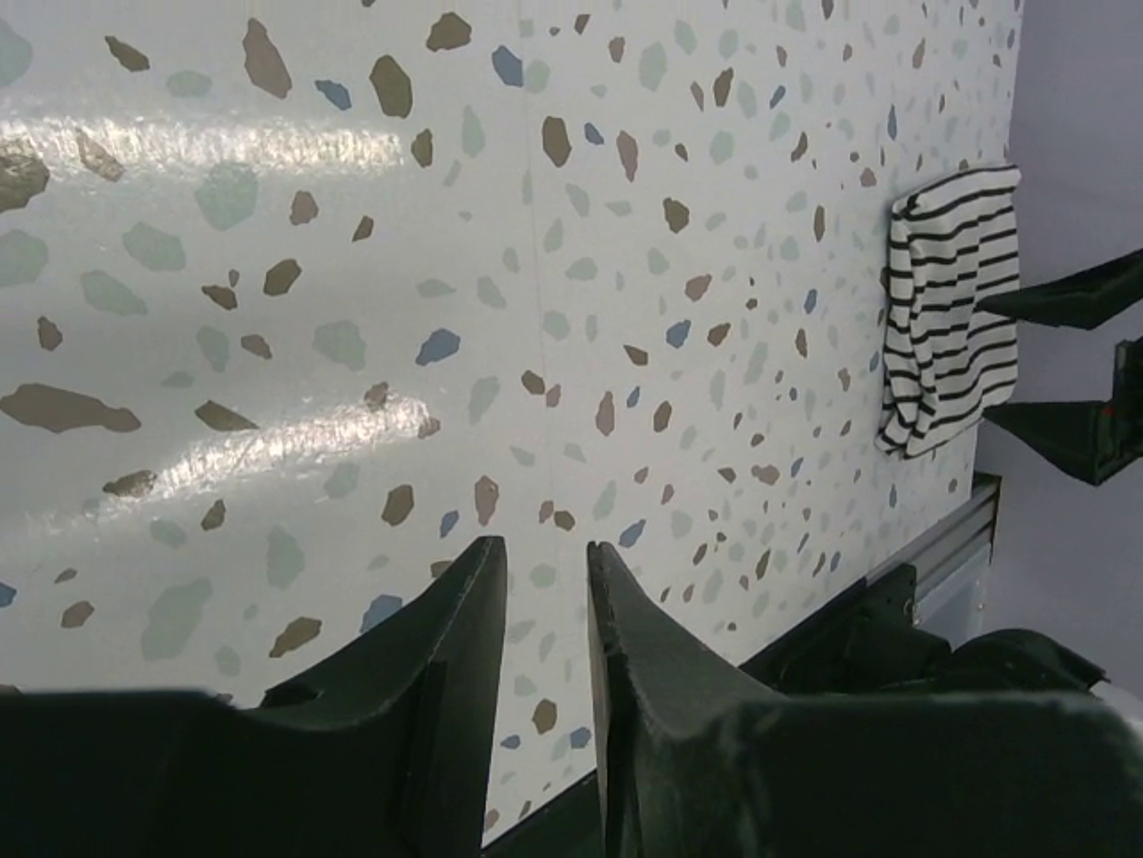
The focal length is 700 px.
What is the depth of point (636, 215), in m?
0.314
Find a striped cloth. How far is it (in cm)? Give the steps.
Pixel: (951, 353)
Endpoints: (945, 443), (961, 171)
Size in pixels = √((961 - 945)² + (443 - 171)²) = 272 px
Actual size ≈ 20.1 cm
Distance from the camera = focal length × actual size / size in pixels = 700 × 20.1 / 272 = 51.7 cm
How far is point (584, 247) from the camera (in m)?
0.297
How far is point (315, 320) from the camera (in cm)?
22.8
